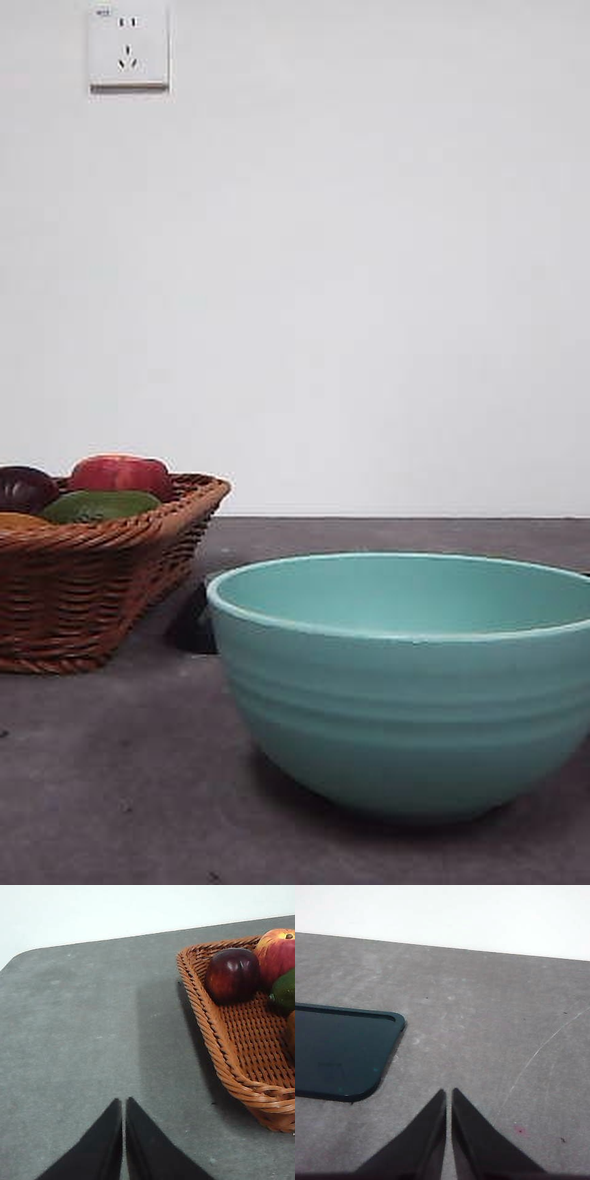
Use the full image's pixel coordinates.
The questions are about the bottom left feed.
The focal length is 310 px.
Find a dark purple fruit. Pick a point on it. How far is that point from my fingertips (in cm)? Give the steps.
Where the fingertips would meet: pixel (126, 1107), depth ≈ 12.3 cm
Dark purple fruit: pixel (233, 974), depth ≈ 34.6 cm
Ahead = object depth - fingertip depth = 34.6 - 12.3 = 22.3 cm
Right of the fingertips ≈ 12.0 cm
Down from the fingertips ≈ -9.4 cm
Straight-line distance = √(ahead² + right² + down²) = √(22.3² + 12.0² + (-9.4)²) = 27.0 cm
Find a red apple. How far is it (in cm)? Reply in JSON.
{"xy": [287, 949], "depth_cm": 34.1}
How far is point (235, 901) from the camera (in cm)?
67.0
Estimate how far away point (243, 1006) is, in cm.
36.8
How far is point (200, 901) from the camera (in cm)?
66.6
